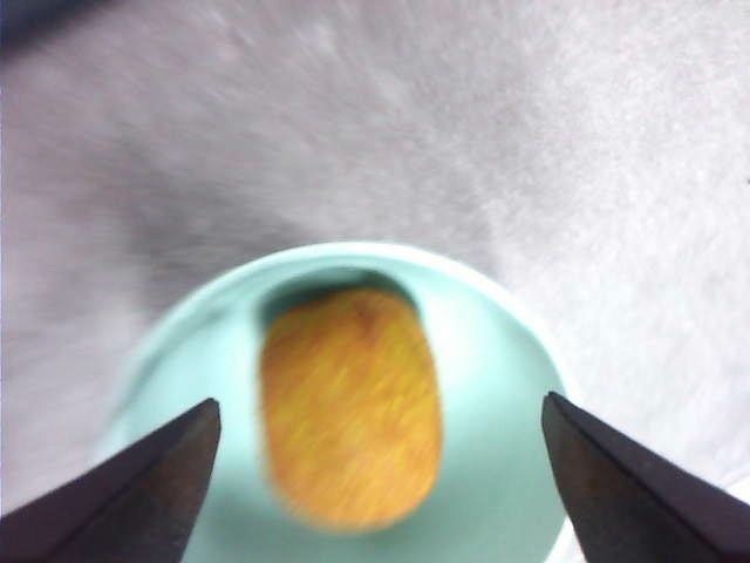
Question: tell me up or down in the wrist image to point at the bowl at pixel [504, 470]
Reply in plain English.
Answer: Aiming the end effector at the bowl requires, in the camera image, a move down.

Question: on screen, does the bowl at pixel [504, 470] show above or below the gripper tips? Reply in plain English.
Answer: The bowl at pixel [504, 470] appears below the gripper tips in the 2D image.

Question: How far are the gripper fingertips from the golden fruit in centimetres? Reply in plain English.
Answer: The gap from the gripper tips to the golden fruit is around 2.2 centimetres.

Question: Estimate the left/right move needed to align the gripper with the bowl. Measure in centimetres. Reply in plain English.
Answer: Relative to the jaws, the side-to-side position of the bowl is 4.3 centimetres right.

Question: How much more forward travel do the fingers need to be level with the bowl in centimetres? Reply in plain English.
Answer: Moving straight along its axis, the tool tip reaches the level of the bowl after 5.4 centimetres.

